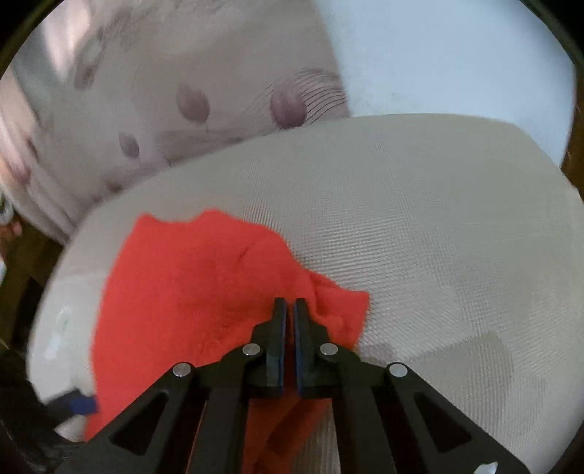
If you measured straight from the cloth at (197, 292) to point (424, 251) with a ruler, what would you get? The distance is about 15.6 cm.
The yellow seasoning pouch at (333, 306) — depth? No yellow seasoning pouch in view, so I can't say.
